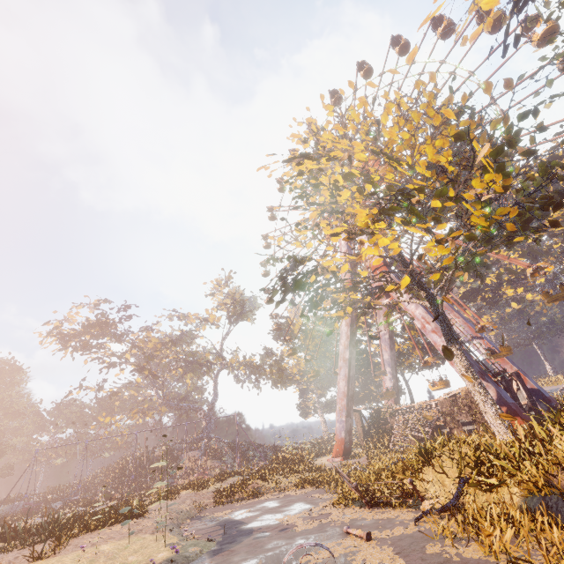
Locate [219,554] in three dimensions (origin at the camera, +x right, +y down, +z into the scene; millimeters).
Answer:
(-1804, 7919, 8188)

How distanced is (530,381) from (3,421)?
311 ft

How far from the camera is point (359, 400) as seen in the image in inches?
1941

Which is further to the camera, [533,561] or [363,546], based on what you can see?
[363,546]

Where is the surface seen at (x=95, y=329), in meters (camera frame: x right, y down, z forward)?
(-26.11, 6.60, 39.50)

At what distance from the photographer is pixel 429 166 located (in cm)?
1420

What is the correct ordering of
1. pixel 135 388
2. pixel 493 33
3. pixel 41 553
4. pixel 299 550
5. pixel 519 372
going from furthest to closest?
pixel 135 388
pixel 493 33
pixel 519 372
pixel 41 553
pixel 299 550

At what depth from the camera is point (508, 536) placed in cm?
545

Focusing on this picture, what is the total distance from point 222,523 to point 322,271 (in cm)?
1169

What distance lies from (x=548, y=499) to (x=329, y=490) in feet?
34.3

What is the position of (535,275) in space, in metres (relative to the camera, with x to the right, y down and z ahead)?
(18.97, -0.49, 21.11)

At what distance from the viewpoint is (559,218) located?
38.0 m

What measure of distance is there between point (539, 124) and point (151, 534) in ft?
63.2

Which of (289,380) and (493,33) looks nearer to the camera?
(493,33)

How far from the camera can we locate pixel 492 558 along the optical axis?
5336 mm

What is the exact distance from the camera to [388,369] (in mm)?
31969

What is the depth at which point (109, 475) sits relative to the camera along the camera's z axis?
4350 cm

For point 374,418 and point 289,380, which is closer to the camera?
point 374,418

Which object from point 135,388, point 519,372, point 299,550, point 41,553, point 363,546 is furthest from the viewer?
point 135,388

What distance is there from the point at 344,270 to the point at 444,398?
57.6 feet

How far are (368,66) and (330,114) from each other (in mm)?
35943

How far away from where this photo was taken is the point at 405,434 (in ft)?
72.9

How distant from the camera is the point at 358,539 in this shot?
7414 mm
